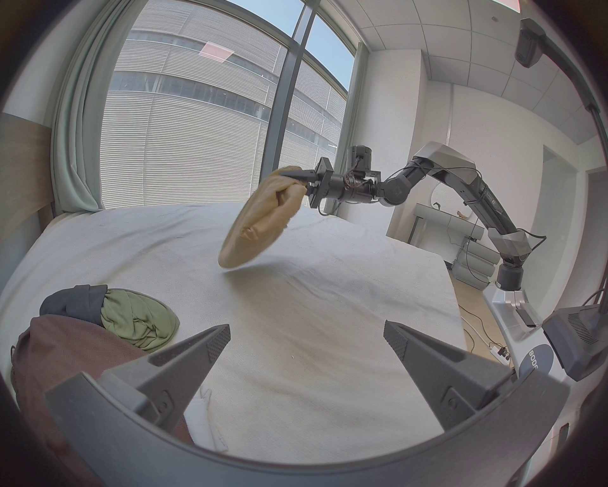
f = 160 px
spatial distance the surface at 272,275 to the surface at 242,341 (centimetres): 20.1
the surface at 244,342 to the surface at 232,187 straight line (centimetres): 136.2
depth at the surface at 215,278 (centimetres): 34.2
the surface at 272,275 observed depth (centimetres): 41.1
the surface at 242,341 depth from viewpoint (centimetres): 22.4
